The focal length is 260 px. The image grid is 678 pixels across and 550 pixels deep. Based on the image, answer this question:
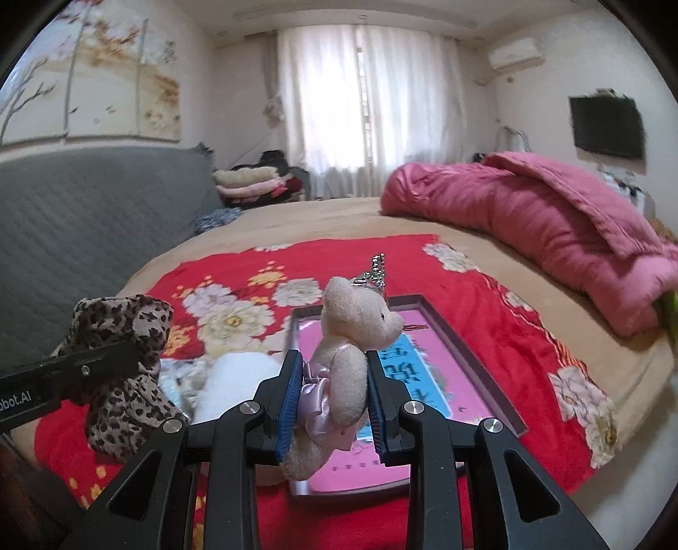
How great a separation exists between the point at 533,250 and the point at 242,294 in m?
0.778

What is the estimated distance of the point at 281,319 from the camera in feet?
1.505

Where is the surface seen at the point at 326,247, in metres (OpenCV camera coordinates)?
(-0.024, -0.124, 0.764)

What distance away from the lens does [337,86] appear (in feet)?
7.315

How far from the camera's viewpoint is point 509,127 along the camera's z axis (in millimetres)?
2193

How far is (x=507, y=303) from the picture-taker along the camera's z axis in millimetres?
423

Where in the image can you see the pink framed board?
(418,396)

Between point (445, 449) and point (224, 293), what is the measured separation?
0.603 meters

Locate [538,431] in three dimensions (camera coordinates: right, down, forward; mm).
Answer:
(225, 156, 190)

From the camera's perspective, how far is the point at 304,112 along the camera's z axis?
234.1 centimetres

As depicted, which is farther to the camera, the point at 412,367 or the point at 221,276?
the point at 221,276

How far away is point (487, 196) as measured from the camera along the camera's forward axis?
29.96 inches

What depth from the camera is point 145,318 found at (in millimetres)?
127

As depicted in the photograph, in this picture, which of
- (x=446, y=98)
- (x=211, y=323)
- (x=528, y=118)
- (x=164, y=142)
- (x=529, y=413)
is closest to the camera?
(x=529, y=413)

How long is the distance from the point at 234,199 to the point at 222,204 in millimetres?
109

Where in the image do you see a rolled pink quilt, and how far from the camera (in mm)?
(547, 216), 499 mm

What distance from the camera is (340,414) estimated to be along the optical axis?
0.096m

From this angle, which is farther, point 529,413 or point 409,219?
point 409,219

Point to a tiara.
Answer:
(378, 273)

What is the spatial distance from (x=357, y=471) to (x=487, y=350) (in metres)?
0.247
